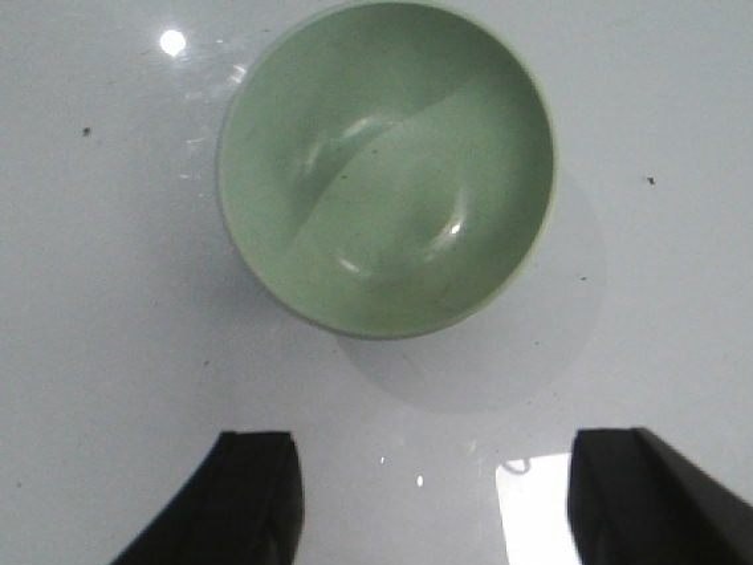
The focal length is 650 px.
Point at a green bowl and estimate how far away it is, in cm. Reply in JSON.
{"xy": [387, 149], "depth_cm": 32.1}
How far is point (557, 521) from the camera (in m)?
0.305
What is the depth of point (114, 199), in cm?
32.2
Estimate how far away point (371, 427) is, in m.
0.311
